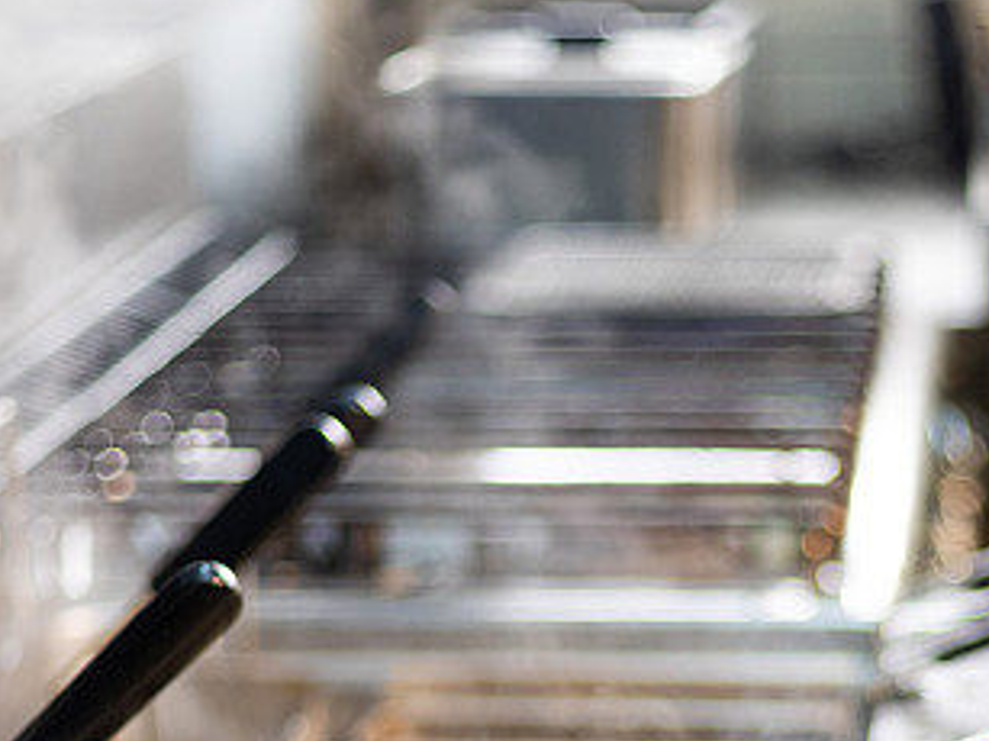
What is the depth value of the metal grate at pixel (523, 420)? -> 2.4 m
